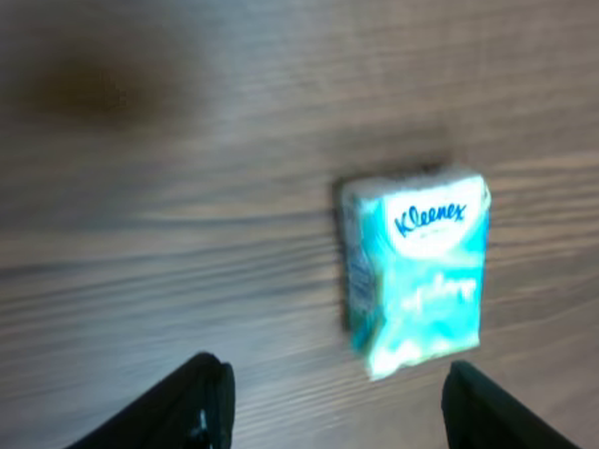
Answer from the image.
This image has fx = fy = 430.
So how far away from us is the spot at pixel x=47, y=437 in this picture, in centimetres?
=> 17 centimetres.
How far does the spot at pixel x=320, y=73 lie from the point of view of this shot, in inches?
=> Maybe 6 inches.
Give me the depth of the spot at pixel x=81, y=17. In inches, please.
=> It's about 5 inches away.
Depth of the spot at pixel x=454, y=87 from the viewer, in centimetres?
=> Around 17 centimetres.
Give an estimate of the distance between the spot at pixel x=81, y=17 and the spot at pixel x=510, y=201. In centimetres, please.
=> It's about 18 centimetres.
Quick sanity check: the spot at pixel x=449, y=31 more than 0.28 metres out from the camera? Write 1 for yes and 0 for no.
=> 0
